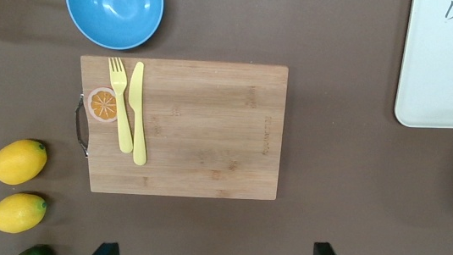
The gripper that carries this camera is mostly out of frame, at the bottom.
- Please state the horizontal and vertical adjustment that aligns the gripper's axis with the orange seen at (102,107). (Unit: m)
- You'd move 0.209 m left and 0.060 m up.
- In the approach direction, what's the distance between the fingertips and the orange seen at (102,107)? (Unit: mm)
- It's 372 mm.
